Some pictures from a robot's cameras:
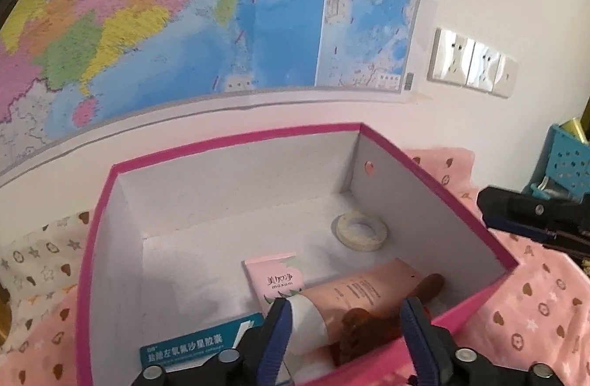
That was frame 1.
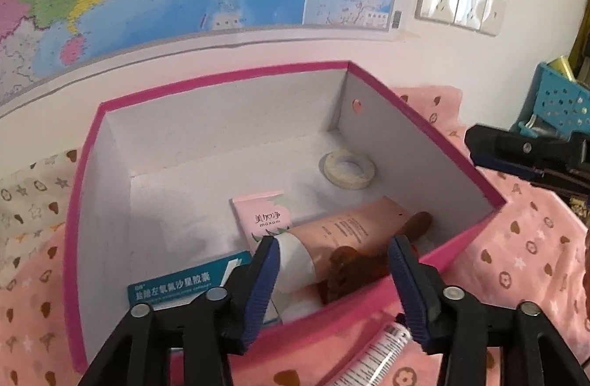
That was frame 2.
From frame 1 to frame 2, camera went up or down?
Down

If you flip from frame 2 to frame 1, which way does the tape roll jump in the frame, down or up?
Down

